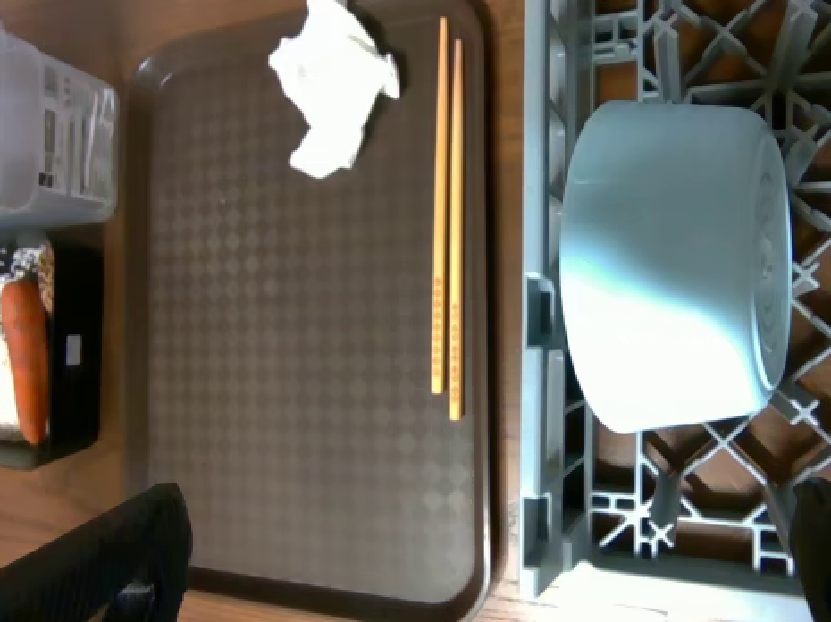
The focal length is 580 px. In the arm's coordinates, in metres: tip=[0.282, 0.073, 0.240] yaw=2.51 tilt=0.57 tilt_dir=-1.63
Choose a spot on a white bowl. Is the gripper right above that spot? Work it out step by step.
White bowl: pixel (674, 217)
Spot straight below the gripper: (640, 400)
Gap right in the picture ≈ 0.027 m
Gap up in the picture ≈ 0.065 m
Picture right, in the arm's axes = (cos(yaw), sin(yaw)) = (cos(2.51), sin(2.51)) = (-0.807, 0.590)
Picture up, in the arm's axes = (-sin(yaw), cos(yaw)) = (-0.590, -0.807)
Move = gap right × picture right + gap up × picture up = 0.027 × (-0.807, 0.590) + 0.065 × (-0.590, -0.807) = (-0.060, -0.037) m
Target = tip + move = (0.282, 0.073) + (-0.060, -0.037) = (0.222, 0.036) m
Distance to move = √((-0.060)² + (-0.037)²) = 0.070 m
Lined up (within 0.02 m)? 0.070 ≥ 0.02, so no
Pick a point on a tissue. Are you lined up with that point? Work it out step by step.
Tissue: pixel (333, 70)
Spot straight below the gripper: (640, 400)
Gap right in the picture ≈ -0.193 m
Gap up in the picture ≈ 0.210 m
Picture right, in the arm's axes = (cos(yaw), sin(yaw)) = (cos(2.51), sin(2.51)) = (-0.807, 0.590)
Picture up, in the arm's axes = (-sin(yaw), cos(yaw)) = (-0.590, -0.807)
Move = gap right × picture right + gap up × picture up = -0.193 × (-0.807, 0.590) + 0.210 × (-0.590, -0.807) = (0.032, -0.283) m
Target = tip + move = (0.282, 0.073) + (0.032, -0.283) = (0.314, -0.210) m
Distance to move = √(0.032² + (-0.283)²) = 0.285 m
Lined up (within 0.02 m)? 0.285 ≥ 0.02, so no
